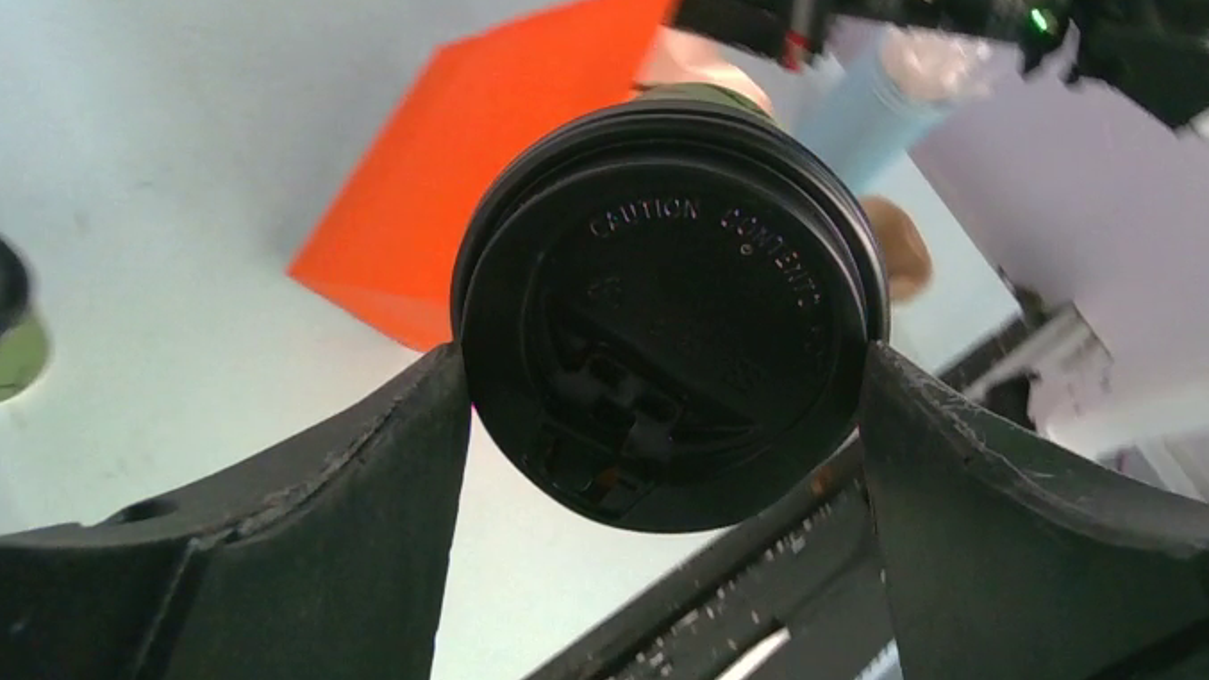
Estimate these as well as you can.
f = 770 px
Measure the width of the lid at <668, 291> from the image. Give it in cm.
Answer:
8.0
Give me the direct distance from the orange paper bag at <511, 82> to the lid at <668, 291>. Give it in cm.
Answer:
41.3
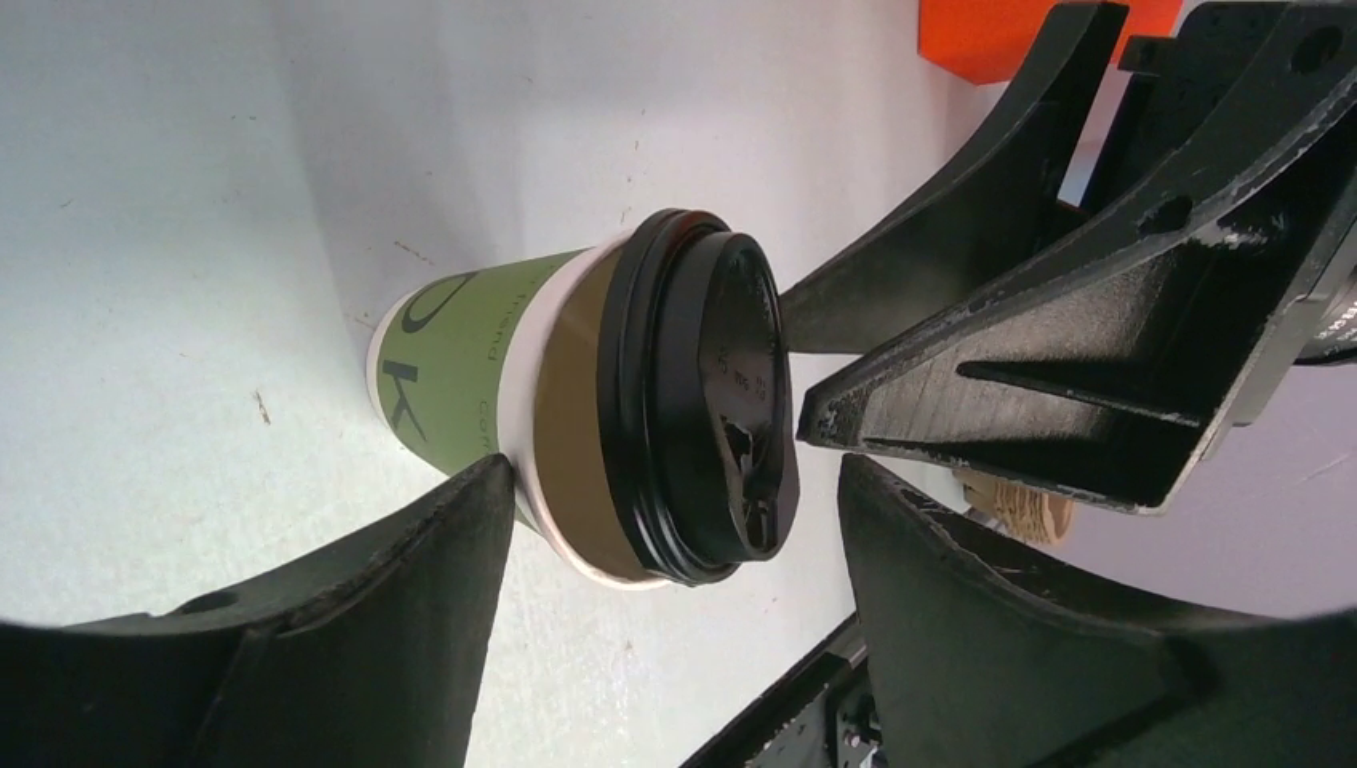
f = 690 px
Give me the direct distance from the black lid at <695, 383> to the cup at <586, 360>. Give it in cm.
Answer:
2.3
